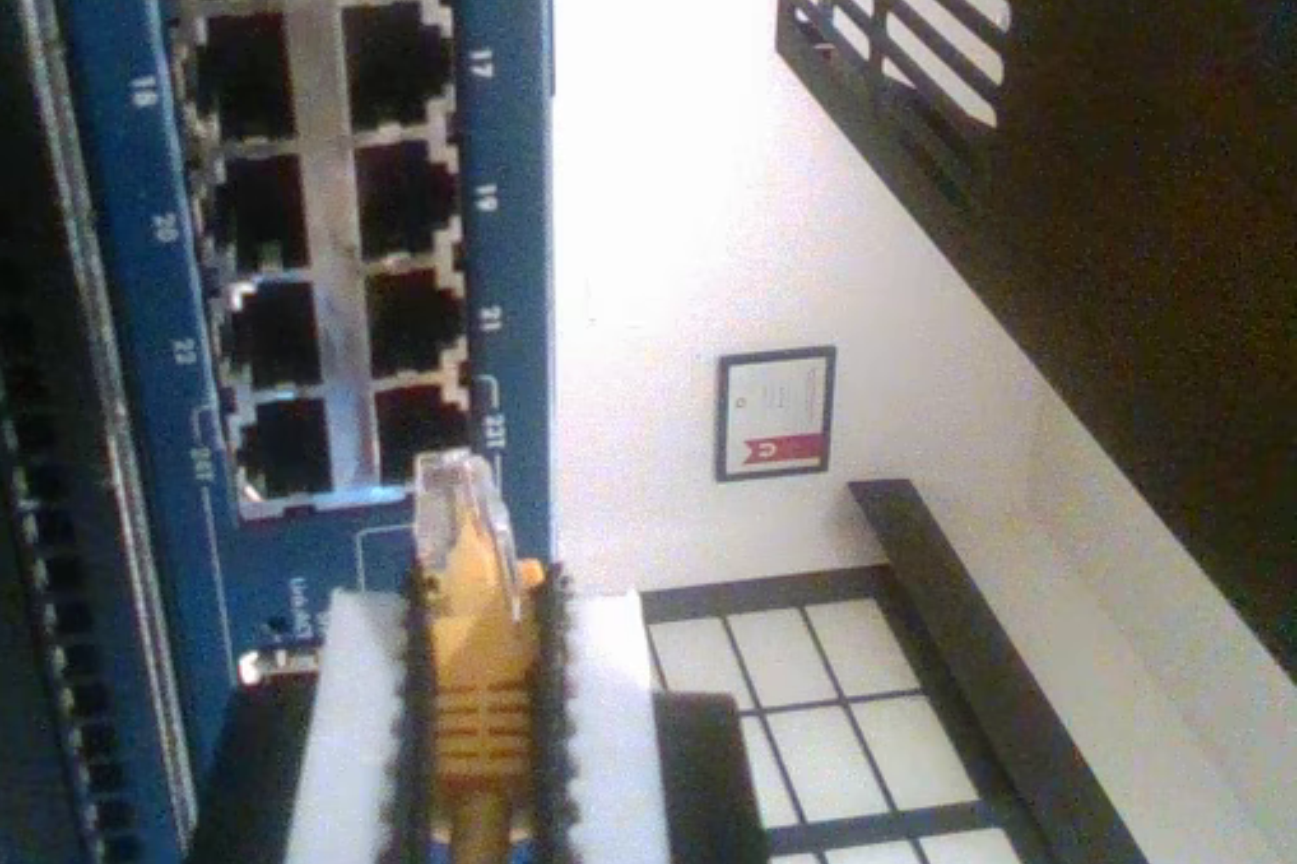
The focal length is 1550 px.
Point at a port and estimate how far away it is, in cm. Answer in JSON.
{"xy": [398, 57], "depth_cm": 14.9}
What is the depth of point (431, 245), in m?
0.159
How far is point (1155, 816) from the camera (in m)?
4.216
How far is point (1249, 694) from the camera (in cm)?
419.7
